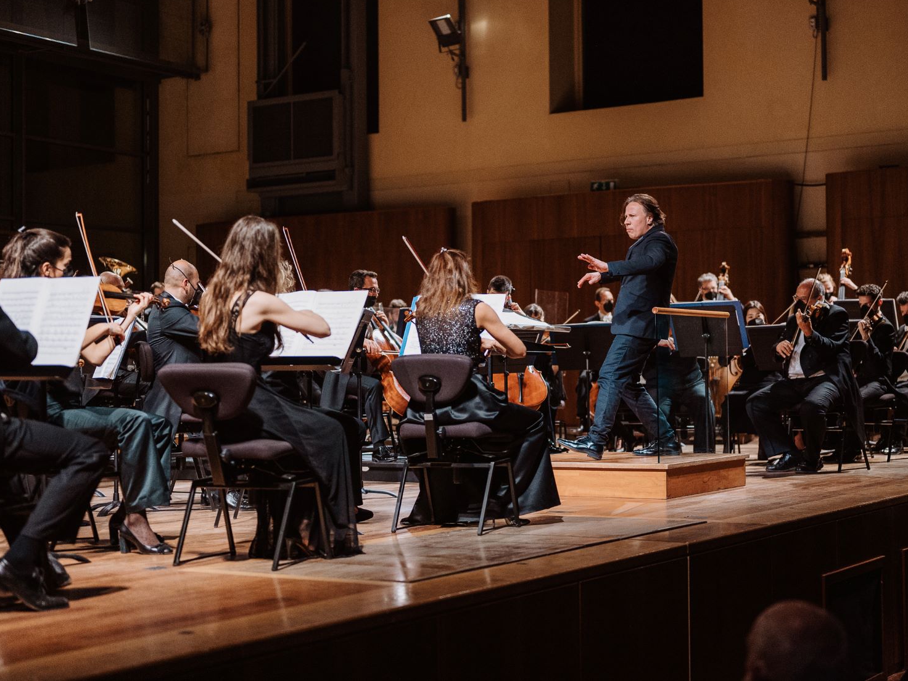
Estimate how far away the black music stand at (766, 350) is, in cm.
691.4
